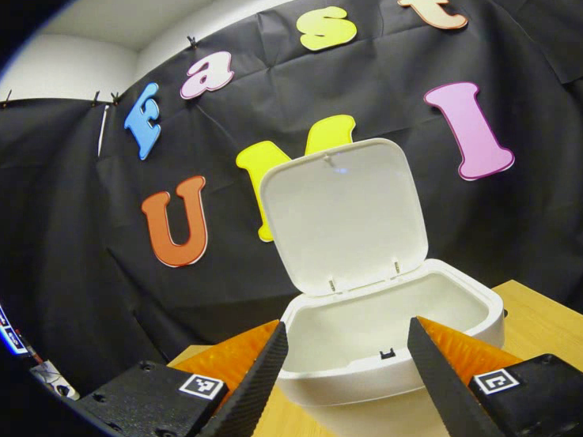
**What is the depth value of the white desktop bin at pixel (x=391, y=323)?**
277 millimetres

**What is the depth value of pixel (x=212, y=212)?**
737 millimetres

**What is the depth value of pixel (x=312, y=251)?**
305 millimetres

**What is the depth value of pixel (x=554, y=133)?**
344 millimetres

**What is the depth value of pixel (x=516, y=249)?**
460 millimetres

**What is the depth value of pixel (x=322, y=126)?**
655 millimetres

